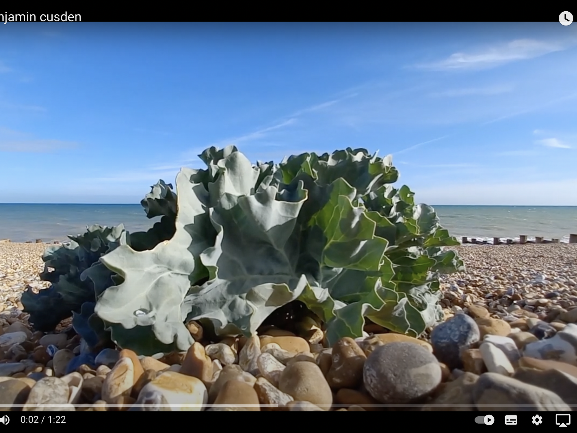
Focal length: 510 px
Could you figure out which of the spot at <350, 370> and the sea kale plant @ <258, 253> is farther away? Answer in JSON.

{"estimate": "sea kale plant @ <258, 253>"}

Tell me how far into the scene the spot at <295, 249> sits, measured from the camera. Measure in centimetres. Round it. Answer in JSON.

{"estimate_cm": 56}

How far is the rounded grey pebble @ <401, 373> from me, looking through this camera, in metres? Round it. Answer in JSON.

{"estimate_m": 0.40}

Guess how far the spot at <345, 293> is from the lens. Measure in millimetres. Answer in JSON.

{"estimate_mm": 546}

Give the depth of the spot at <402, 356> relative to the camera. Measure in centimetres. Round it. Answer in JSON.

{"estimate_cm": 41}

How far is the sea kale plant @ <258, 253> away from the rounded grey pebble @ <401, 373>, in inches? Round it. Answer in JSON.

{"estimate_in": 8}

